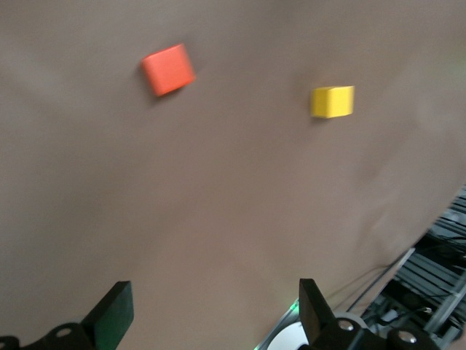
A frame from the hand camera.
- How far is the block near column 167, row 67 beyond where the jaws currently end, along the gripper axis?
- 22.6 centimeters
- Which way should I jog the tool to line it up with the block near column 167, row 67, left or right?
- Left
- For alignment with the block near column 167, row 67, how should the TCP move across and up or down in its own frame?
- 8.0 centimeters left, then 19.0 centimeters up
